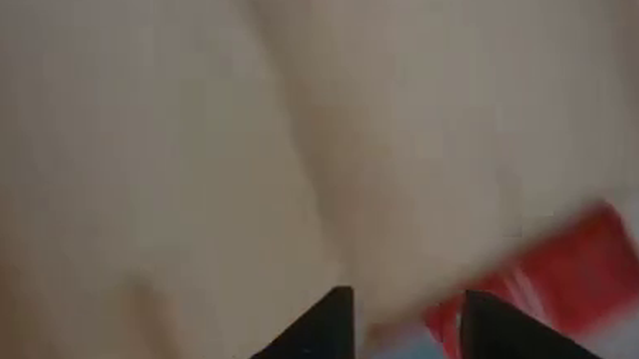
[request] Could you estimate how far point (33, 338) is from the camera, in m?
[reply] 0.200
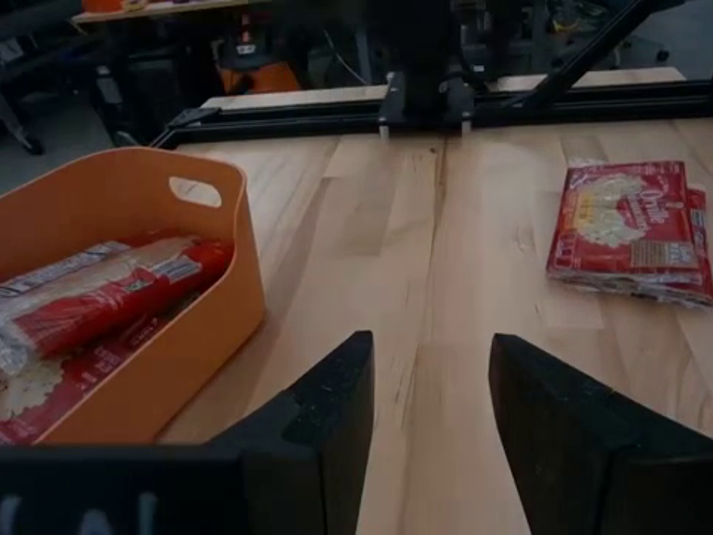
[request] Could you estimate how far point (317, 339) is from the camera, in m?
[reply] 0.368
